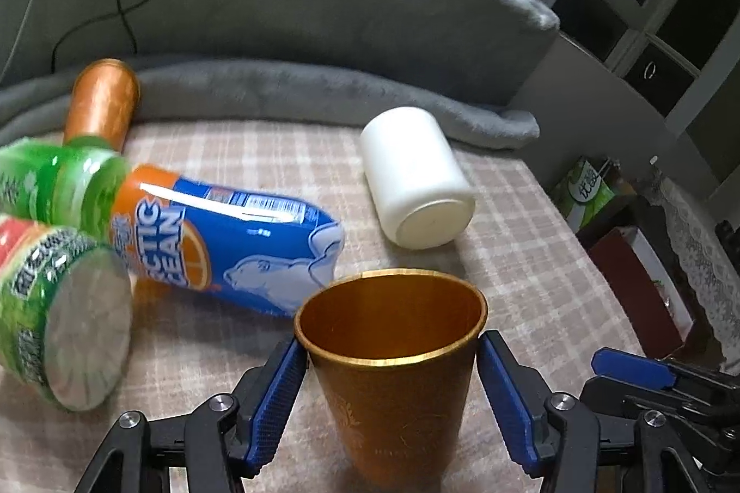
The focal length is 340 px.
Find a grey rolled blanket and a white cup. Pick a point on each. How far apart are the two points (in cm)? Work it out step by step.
Grey rolled blanket: pixel (290, 90), depth ~ 29.0 cm
White cup: pixel (415, 179), depth ~ 22.3 cm
Difference across the image ~ 15.7 cm
Depth difference = 29.0 - 22.3 = 6.7 cm
Distance = sqrt(difference across the image**2 + depth difference**2) = sqrt(15.7**2 + 6.7**2) = 17.1 cm
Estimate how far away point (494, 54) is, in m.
0.376
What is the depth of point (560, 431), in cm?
6.9
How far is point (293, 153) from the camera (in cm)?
28.9
